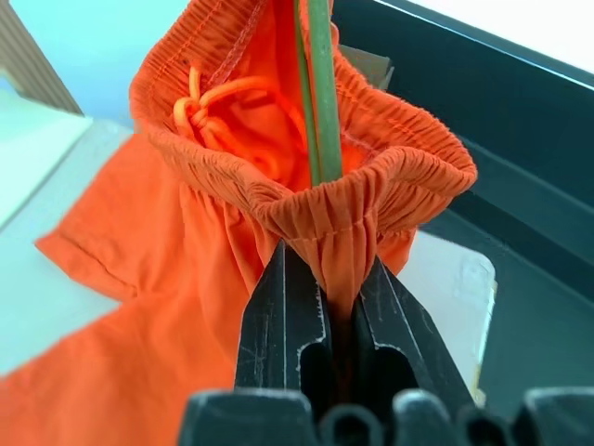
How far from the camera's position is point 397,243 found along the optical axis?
0.100 m

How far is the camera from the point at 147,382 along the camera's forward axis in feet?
0.729

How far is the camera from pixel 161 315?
24.2 cm

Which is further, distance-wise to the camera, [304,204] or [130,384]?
[130,384]

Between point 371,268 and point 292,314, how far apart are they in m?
0.018

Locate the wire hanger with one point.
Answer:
(320, 93)

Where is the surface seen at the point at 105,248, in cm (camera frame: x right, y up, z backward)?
(-14.6, -2.0, -28.6)

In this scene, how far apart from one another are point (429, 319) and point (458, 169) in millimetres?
36

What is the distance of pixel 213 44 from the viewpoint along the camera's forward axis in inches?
5.38

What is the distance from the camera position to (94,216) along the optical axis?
310 millimetres

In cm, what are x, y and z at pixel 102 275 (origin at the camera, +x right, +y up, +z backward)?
(-14.6, -4.1, -28.0)

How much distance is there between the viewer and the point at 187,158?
92 millimetres

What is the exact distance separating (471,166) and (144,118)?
9.7 centimetres

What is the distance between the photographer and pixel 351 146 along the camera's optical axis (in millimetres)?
111

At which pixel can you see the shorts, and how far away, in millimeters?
[233, 186], 81 millimeters

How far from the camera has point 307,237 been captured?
6.5cm

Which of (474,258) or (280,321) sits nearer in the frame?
(280,321)

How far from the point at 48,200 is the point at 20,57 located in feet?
0.601

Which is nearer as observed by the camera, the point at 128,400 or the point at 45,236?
the point at 128,400
